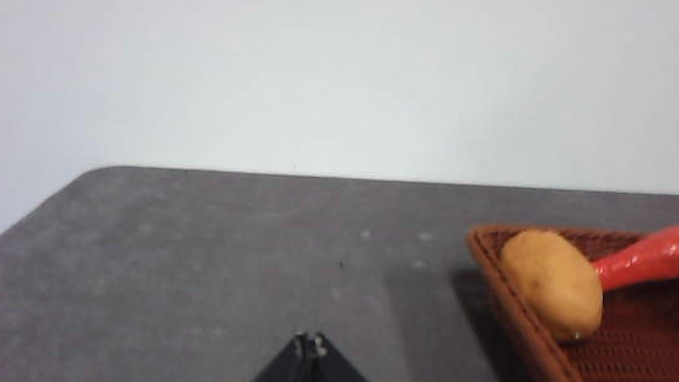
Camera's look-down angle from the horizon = 19 deg
